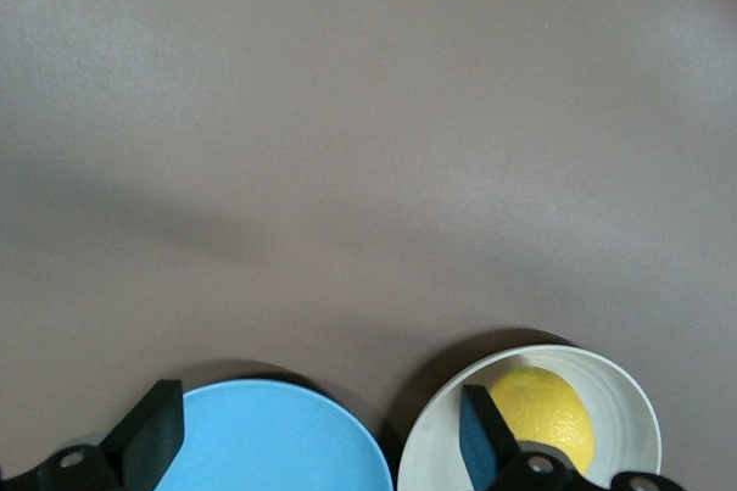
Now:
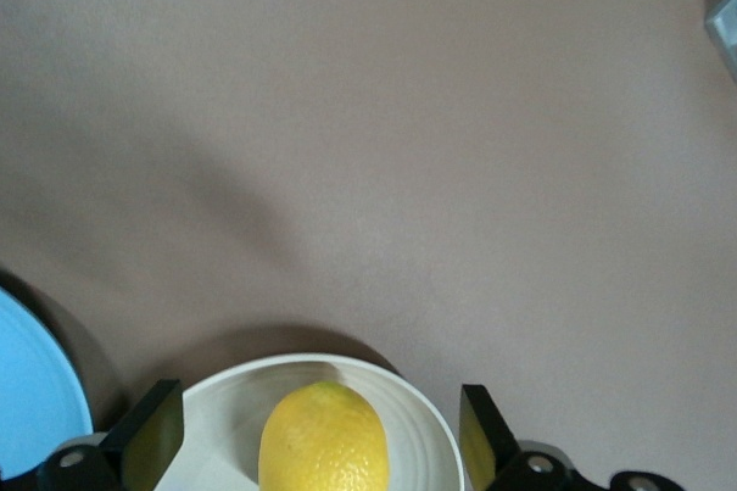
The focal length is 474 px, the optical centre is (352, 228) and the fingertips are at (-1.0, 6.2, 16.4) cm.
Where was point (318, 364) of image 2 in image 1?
[508, 359]
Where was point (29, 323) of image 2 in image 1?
[312, 396]
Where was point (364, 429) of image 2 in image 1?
[559, 394]
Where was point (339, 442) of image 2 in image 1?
[546, 408]
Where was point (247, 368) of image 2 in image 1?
[460, 379]
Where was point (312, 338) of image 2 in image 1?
[496, 340]
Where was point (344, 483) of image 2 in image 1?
[560, 434]
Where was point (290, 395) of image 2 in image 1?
[496, 386]
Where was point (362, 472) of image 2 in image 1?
[570, 423]
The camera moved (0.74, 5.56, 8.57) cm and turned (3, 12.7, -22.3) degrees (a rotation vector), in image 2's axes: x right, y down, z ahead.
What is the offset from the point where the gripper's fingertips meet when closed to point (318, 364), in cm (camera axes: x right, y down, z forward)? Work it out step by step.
In image 1: (508, 359)
Lens distortion: small
Without the rotation = (508, 359) rotated by (-3, -12.7, 22.3) degrees = (338, 410)
Shift in y = 410 - 364 = 46 px
Pixels from centre = 410 - 228 = 182 px
Depth = (focal length · move down - pixels from centre · move ahead) / shift = (474 · 5.56 - 182 · 8.57) / 46 = (2635.44 - 1559.74) / 46 = 1075.7 / 46 = 23.4 cm
Right of the camera = (x - centre x) · depth / focal length = (318 - 352) · 23.4 / 474 = -1.7 cm
Down from the camera = (y - centre y) · depth / focal length = (364 - 228) · 23.4 / 474 = 6.7 cm
Offset = (right, down, depth) - fingertips = (-1.7, 6.7, 23.4) - (-1.0, 6.2, 16.4) = (-0.7, 0.5, 7.0) cm
Between the fingers? no
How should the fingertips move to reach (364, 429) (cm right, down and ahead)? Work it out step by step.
In image 1: (559, 394)
Lens distortion: small, but there's too little parallax to triangulate reliably
Depth by eye ≈ 21.2 cm
Right of the camera = (x - centre x) · depth / focal length = (364 - 352) · 21.2 / 474 = 0.5 cm
Down from the camera = (y - centre y) · depth / focal length = (429 - 228) · 21.2 / 474 = 9.0 cm
Offset = (right, down, depth) - fingertips = (0.5, 9.0, 21.2) - (-1.0, 6.2, 16.4) = (1.5, 2.8, 4.8) cm
Between the fingers? no
